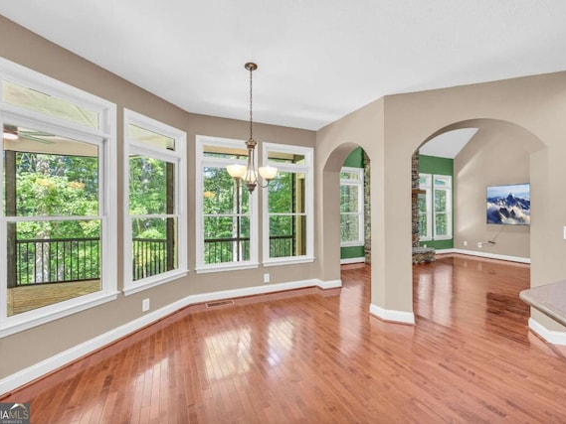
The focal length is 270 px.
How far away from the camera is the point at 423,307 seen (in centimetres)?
399

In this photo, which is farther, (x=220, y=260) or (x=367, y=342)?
(x=220, y=260)

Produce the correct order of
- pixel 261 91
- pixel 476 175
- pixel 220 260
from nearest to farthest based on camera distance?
1. pixel 261 91
2. pixel 220 260
3. pixel 476 175

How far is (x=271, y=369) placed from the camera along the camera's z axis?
96.5 inches

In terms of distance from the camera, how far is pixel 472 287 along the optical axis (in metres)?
4.99

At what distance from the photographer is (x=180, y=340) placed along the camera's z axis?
3.05 meters

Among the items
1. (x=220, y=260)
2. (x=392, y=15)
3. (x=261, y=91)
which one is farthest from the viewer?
(x=220, y=260)

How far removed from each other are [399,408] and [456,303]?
2.84 m

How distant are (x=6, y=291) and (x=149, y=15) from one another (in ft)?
8.03

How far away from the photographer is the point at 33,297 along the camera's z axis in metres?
2.43

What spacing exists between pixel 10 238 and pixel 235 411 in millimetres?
2278

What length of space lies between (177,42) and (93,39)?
0.72 meters

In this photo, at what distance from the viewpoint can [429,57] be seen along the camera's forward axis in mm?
2608

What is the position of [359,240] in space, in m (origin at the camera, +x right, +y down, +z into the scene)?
(2.11, 0.79, 7.45)

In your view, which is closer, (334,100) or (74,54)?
(74,54)

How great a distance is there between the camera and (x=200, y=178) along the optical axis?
4230mm

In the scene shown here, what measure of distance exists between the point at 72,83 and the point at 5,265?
1.71 meters

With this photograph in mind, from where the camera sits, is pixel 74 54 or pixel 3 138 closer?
pixel 3 138

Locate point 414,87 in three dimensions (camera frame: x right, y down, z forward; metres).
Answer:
(1.58, -1.49, 3.25)

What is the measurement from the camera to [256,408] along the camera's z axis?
6.48ft

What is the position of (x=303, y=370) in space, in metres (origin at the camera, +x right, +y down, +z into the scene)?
(0.19, 1.42, 2.43)

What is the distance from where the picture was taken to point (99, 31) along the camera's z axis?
2277 mm

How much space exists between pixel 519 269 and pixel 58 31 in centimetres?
899
